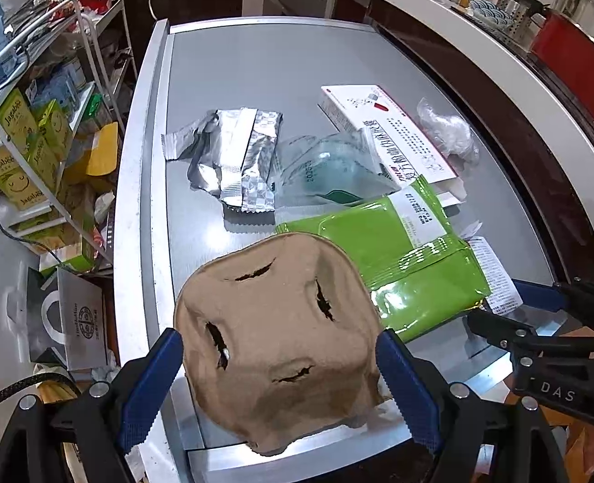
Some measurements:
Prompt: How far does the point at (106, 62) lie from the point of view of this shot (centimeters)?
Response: 69.8 cm

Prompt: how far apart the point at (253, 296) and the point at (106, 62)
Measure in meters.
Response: 1.142 m

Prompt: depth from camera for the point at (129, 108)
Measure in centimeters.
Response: 97.6 cm

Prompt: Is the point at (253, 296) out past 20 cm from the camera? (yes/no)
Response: no

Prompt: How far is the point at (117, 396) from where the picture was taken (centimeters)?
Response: 5.9 cm

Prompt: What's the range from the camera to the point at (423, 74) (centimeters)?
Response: 33.4 cm

